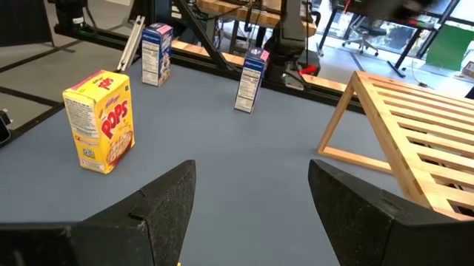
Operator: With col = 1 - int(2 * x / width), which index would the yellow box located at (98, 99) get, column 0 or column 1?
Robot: column 1
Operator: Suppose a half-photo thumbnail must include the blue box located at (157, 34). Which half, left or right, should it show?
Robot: left
